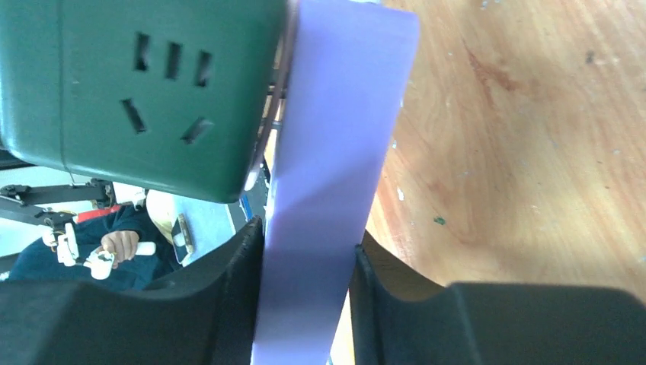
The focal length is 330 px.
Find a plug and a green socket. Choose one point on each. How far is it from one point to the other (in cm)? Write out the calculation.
Plug: at (336, 152), depth ~ 9.0 cm
Green socket: at (145, 91), depth ~ 7.3 cm
Offset across the image ~ 4.5 cm
Depth offset = 9.0 - 7.3 = 1.7 cm
Straight-line distance = sqrt(offset across the image**2 + depth offset**2) = sqrt(4.5**2 + 1.7**2) = 4.8 cm
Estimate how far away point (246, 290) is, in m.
0.074
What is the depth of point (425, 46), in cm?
14.2
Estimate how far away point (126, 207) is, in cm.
100.8
